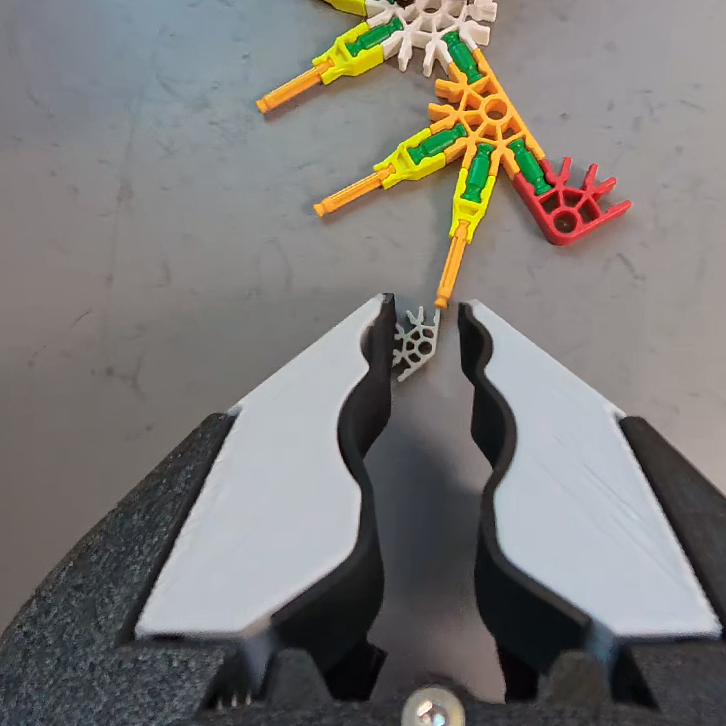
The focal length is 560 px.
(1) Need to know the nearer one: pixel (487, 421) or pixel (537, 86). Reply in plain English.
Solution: Pixel (487, 421).
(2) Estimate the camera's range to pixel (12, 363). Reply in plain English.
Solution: About 174 millimetres from the camera.
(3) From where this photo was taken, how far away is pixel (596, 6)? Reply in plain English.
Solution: Close to 158 millimetres.
